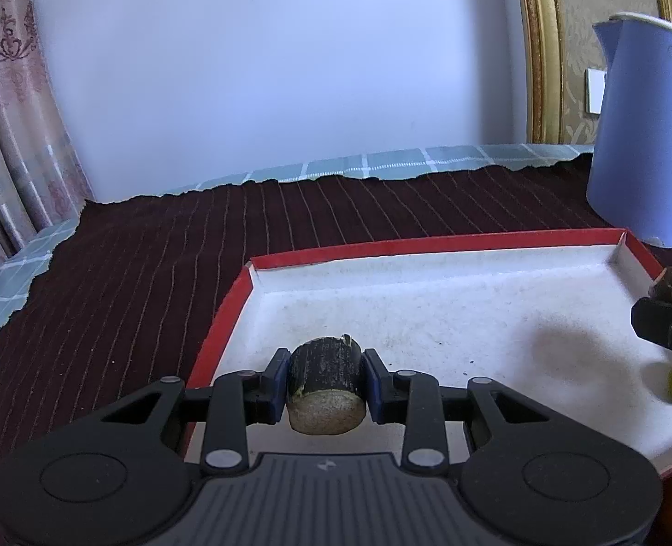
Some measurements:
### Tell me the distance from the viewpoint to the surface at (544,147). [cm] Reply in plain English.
Seen from the camera, the surface at (544,147) lies at a depth of 46.5 centimeters.

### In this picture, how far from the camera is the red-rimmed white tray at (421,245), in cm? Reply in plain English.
The red-rimmed white tray at (421,245) sits 23.8 centimeters from the camera.

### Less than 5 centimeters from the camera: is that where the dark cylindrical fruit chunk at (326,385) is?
No

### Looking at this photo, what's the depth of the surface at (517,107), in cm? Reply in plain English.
Looking through the camera, the surface at (517,107) is about 58.0 centimeters away.

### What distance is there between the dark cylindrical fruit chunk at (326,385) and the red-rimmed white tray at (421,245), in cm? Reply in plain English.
The dark cylindrical fruit chunk at (326,385) and the red-rimmed white tray at (421,245) sit about 14.9 centimeters from each other.

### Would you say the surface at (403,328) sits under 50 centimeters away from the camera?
Yes

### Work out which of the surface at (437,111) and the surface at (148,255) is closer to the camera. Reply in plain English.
For the surface at (437,111) versus the surface at (148,255), closer to the camera is the surface at (148,255).

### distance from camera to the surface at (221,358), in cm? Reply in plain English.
The picture puts the surface at (221,358) at a depth of 19.9 centimeters.

